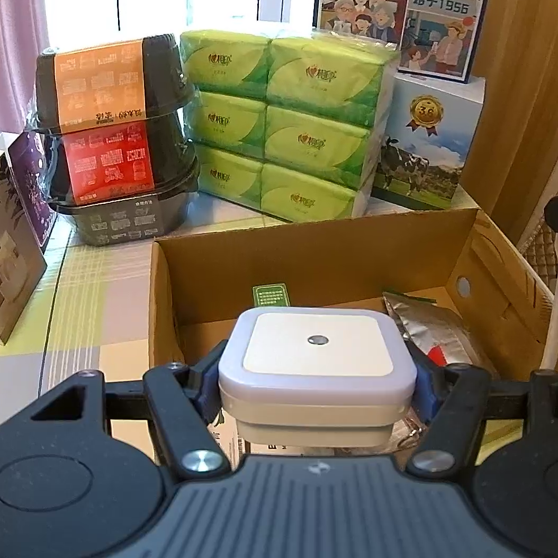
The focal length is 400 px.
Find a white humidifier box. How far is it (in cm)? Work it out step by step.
Pixel: (304, 375)
Edge pixels: (219, 375), (415, 379)
Size in the image = √((415 - 219)² + (379 - 375)²) = 196 px
Actual size ≈ 5.6 cm
Distance from the camera = focal length · actual size / size in the image = 400 · 5.6 / 196 = 11.4 cm
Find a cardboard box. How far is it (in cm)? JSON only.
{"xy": [433, 119], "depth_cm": 50.2}
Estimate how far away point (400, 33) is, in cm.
45.8
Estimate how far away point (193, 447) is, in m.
0.063
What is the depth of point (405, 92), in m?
0.493
